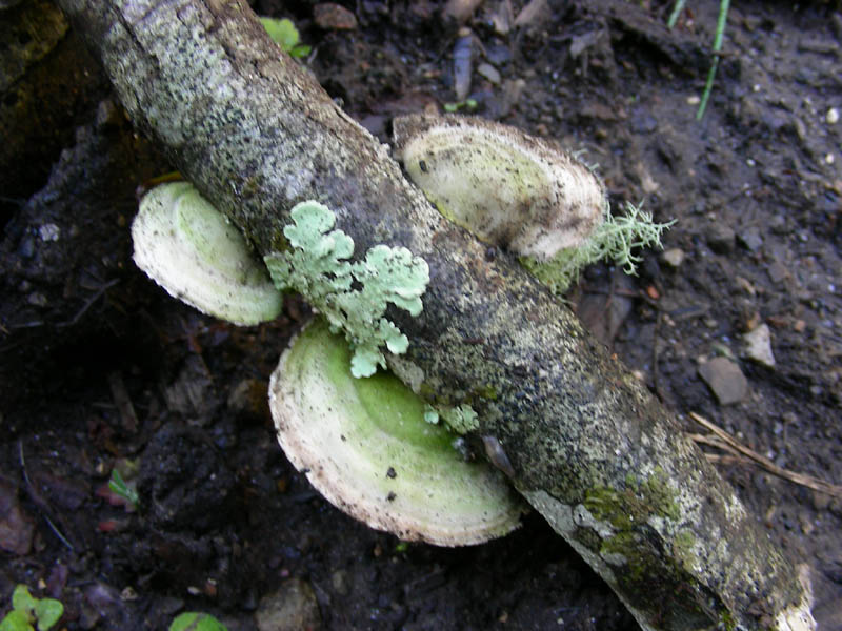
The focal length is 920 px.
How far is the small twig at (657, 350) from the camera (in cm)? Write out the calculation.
Edge pixels: (659, 310), (658, 398)
Real span: about 3.9 cm
Span in the image = sqrt((659 - 658)^2 + (398 - 310)^2) = 88 px
Depth = focal length * real span / span in the image = 920 * 3.9 / 88 = 40.8 cm
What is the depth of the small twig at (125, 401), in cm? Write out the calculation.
Edge pixels: (113, 371), (134, 432)
Real span: about 2.7 cm
Span in the image = sqrt((134 - 113)^2 + (432 - 371)^2) = 65 px
Depth = focal length * real span / span in the image = 920 * 2.7 / 65 = 38.2 cm
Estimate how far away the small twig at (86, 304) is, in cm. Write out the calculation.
Edge pixels: (63, 327), (118, 278)
Real span: about 3.3 cm
Span in the image = sqrt((118 - 63)^2 + (327 - 278)^2) = 74 px
Depth = focal length * real span / span in the image = 920 * 3.3 / 74 = 41.0 cm
